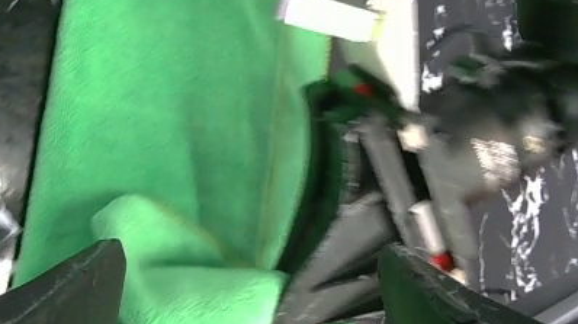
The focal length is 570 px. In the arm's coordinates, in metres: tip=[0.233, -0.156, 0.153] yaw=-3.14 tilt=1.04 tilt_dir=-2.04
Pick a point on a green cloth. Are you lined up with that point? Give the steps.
Green cloth: pixel (173, 151)
Where the gripper would land if lowered vertically: (63, 223)
Error right in the picture ≈ 0.057 m
Error up in the picture ≈ 0.036 m
Picture right, in the arm's axes = (cos(yaw), sin(yaw)) = (cos(-3.14), sin(-3.14)) = (-1.000, -0.002)
Picture up, in the arm's axes = (-sin(yaw), cos(yaw)) = (0.002, -1.000)
Move = error right × picture right + error up × picture up = 0.057 × (-1.000, -0.002) + 0.036 × (0.002, -1.000) = (-0.057, -0.036) m
Target = tip + move = (0.233, -0.156) + (-0.057, -0.036) = (0.176, -0.192) m
Length of the move = √((-0.057)² + (-0.036)²) = 0.067 m
Lined up (within 0.02 m)? 0.067 ≥ 0.02, so no
